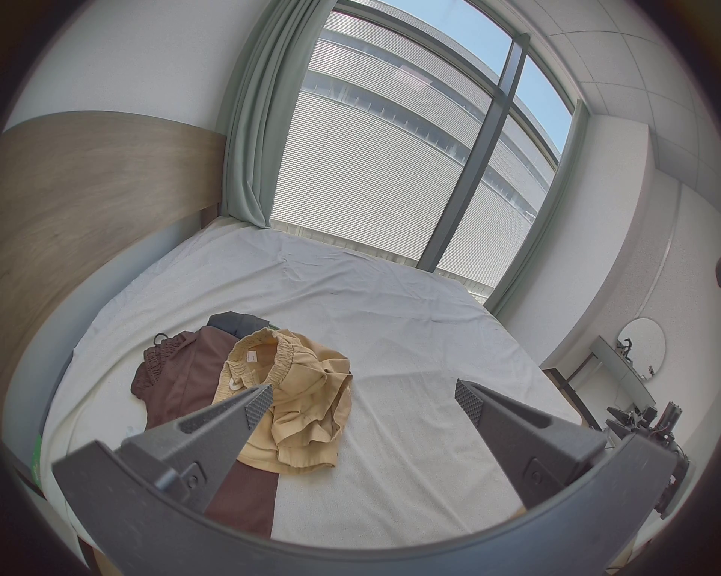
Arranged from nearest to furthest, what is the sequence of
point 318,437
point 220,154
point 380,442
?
point 318,437, point 380,442, point 220,154

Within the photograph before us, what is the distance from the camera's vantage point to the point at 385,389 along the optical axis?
476 millimetres

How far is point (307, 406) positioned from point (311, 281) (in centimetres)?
54.4

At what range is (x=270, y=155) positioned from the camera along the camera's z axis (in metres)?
0.88

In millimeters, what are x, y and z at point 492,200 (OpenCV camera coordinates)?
(1151, -762, 1395)

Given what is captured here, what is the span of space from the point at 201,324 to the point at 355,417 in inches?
16.91

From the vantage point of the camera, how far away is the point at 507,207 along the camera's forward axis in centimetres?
145.6

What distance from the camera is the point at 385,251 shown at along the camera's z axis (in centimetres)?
155.0

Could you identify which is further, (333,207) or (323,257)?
(333,207)

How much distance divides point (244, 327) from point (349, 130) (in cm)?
125.3

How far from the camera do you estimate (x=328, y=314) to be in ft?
2.12

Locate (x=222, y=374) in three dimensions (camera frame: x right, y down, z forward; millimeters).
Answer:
(-246, 154, 284)

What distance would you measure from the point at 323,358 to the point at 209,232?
85.8 centimetres

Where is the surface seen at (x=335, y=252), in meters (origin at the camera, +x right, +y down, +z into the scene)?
(-0.151, -0.224, 1.179)

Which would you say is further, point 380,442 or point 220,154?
point 220,154

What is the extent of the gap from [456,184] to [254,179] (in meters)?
1.47

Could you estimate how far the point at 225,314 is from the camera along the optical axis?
417 millimetres

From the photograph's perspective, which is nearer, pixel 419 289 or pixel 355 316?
pixel 355 316

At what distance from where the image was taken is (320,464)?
258 millimetres

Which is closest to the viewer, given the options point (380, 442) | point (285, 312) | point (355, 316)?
point (380, 442)

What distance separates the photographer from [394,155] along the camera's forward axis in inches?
45.64

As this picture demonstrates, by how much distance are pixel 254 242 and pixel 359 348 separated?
742 millimetres

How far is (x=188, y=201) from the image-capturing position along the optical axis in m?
0.65
